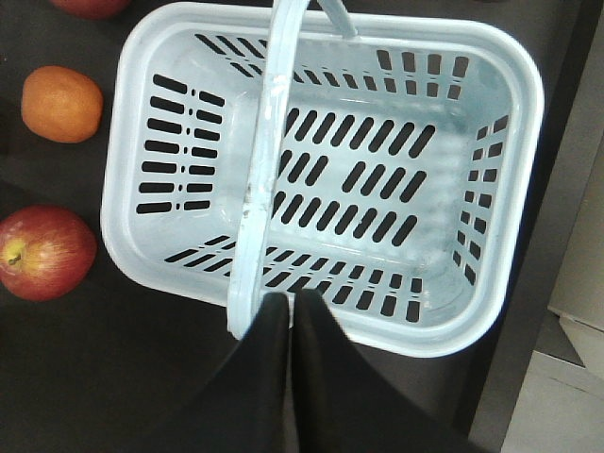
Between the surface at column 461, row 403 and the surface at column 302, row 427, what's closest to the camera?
The surface at column 302, row 427

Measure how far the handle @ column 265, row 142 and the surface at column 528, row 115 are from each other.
0.151 m

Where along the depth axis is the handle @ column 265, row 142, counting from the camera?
0.193 m

